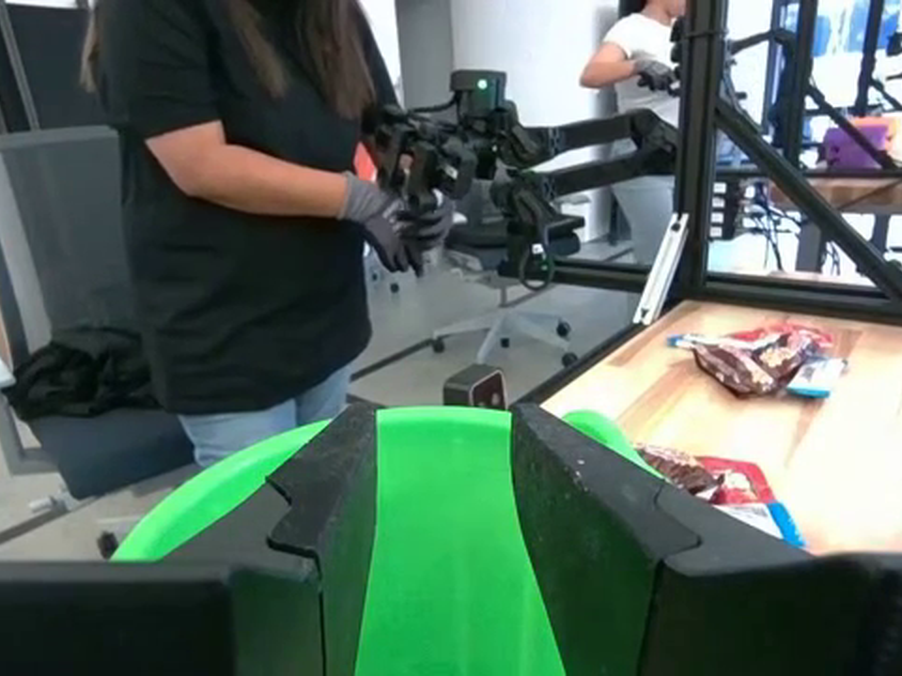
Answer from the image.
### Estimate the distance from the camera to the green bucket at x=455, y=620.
About 24 centimeters

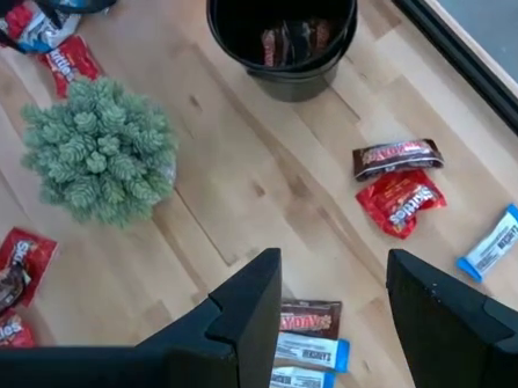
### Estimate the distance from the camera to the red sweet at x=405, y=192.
About 42 centimeters

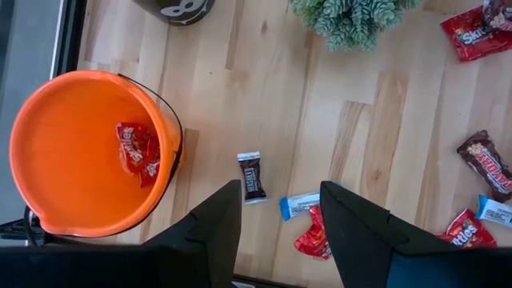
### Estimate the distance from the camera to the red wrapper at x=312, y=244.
About 36 centimeters

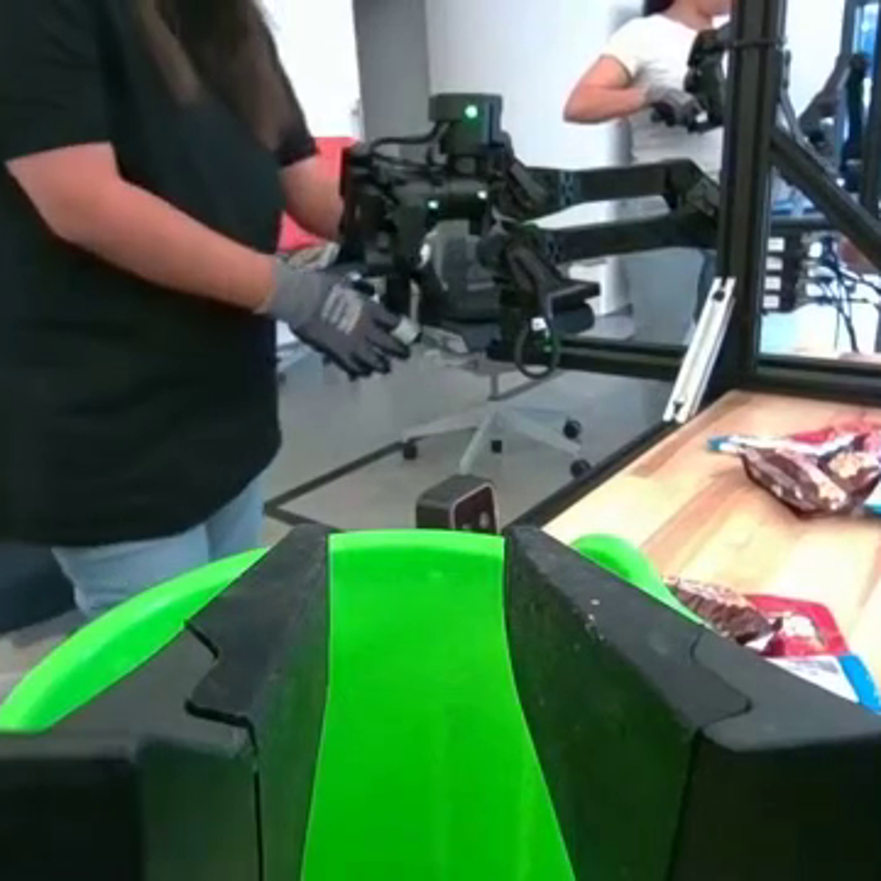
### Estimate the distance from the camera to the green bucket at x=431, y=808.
About 25 centimeters

